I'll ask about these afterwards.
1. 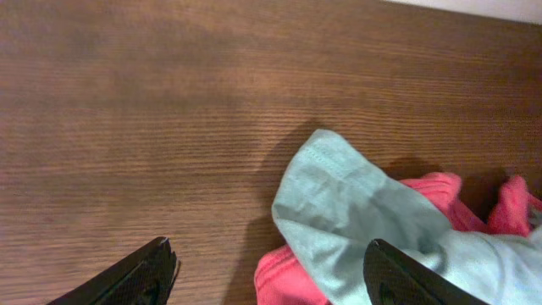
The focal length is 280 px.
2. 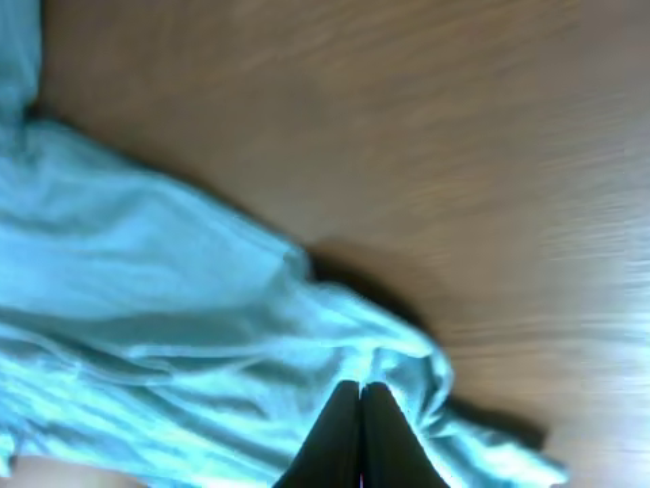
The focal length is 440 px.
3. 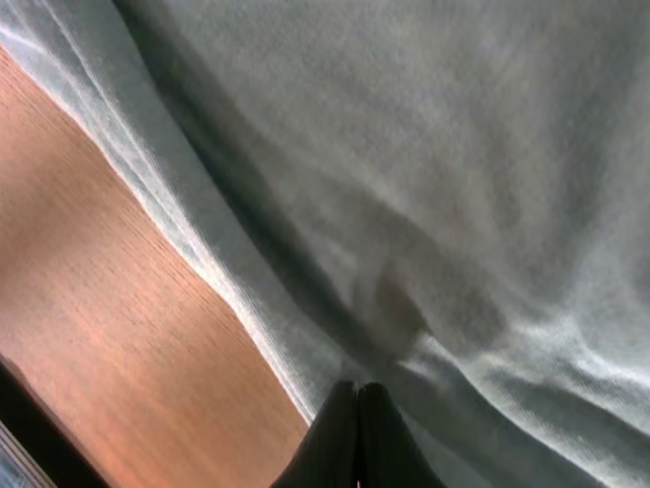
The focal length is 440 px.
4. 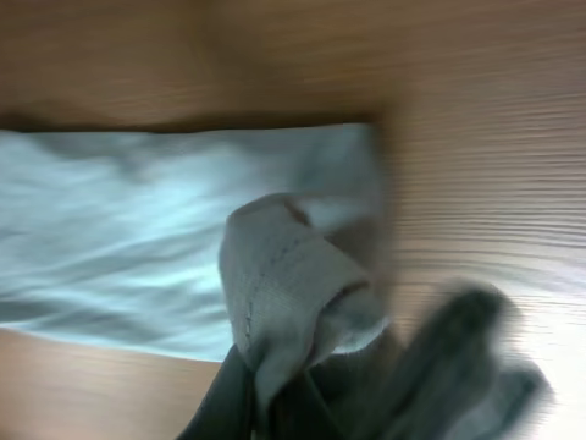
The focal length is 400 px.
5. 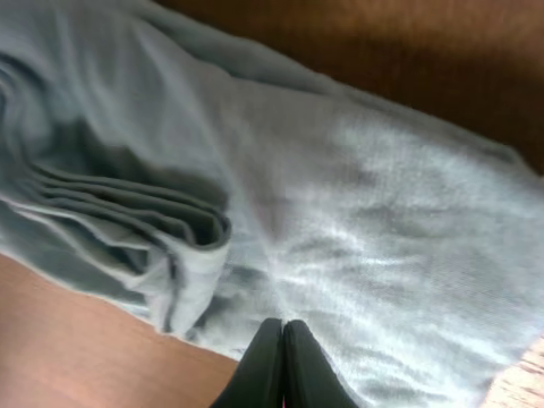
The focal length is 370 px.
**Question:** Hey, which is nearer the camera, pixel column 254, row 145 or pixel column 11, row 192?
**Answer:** pixel column 254, row 145

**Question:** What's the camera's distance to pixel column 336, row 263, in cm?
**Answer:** 14.1

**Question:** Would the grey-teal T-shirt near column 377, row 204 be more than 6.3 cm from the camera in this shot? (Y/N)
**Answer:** Y

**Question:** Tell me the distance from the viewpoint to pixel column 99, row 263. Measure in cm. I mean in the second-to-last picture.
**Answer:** 23.5

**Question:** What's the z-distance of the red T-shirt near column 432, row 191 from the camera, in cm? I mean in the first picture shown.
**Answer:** 17.9

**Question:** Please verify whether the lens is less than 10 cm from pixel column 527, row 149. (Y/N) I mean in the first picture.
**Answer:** N

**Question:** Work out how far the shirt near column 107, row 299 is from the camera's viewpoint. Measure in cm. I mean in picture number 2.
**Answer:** 32.7

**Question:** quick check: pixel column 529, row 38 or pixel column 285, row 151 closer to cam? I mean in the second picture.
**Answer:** pixel column 529, row 38

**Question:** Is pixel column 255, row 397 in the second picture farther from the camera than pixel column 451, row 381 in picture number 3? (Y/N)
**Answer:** Y

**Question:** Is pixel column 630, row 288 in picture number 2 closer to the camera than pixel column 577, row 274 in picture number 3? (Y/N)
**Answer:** N

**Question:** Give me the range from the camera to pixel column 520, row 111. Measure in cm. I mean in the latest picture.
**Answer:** 11.1

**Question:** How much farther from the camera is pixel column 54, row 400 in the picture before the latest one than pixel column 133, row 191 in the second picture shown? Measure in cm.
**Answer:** 5.6

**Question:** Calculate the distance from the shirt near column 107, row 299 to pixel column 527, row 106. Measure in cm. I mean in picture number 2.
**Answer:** 29.9

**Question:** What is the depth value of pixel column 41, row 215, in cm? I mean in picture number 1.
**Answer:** 13.9

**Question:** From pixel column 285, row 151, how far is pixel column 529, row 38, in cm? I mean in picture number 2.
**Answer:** 11.7

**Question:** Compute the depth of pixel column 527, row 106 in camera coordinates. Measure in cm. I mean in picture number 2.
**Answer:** 17.0

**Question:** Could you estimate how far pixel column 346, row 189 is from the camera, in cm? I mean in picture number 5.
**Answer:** 12.7

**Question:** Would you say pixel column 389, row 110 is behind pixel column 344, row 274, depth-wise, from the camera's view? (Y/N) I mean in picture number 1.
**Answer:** Y

